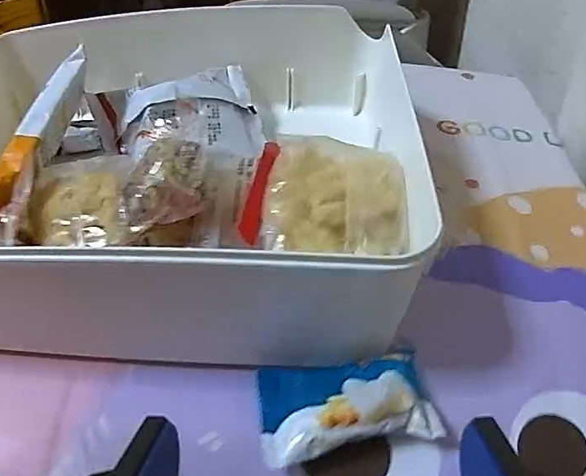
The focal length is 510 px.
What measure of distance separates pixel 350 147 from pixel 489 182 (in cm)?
14.4

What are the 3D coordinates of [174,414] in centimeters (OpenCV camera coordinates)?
(-5.6, 8.1, 22.2)

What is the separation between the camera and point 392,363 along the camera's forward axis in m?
0.22

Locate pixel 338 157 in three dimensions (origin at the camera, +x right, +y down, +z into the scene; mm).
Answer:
(21, -39, 244)

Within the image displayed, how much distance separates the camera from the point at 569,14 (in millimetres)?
407

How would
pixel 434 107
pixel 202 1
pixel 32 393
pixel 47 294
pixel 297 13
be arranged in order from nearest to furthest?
pixel 47 294
pixel 32 393
pixel 297 13
pixel 434 107
pixel 202 1

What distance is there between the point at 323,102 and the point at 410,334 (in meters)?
0.21

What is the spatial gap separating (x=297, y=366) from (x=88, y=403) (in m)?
0.10

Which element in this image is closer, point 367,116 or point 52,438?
point 52,438

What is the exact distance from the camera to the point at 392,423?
193 mm

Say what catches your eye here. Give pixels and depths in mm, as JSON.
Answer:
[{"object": "small blue-and-white snack packet", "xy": [347, 405], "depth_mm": 197}, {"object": "white plastic bin", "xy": [117, 293], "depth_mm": 193}]

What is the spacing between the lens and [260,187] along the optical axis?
249mm

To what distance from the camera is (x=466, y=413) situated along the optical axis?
0.727 ft

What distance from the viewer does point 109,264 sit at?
0.586ft

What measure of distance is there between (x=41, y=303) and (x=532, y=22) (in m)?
0.52

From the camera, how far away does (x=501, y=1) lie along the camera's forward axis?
1.633 ft

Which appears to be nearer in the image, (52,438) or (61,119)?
(52,438)

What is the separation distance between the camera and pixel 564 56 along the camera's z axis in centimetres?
42.9
